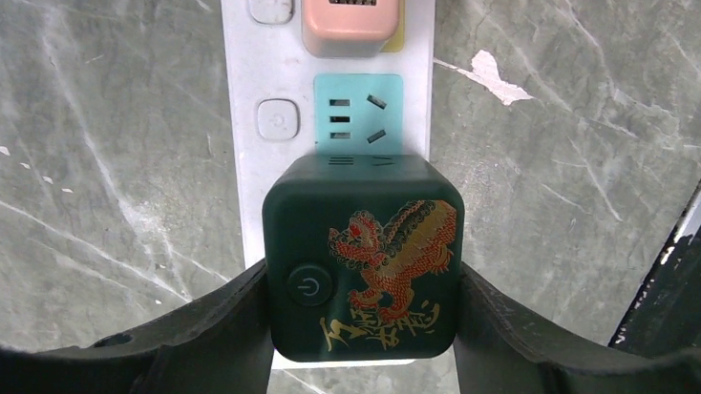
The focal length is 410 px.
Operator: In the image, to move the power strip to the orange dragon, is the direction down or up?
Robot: down
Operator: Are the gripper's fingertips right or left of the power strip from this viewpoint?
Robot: right
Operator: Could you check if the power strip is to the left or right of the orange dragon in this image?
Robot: left
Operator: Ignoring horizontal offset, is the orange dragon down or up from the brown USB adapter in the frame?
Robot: down
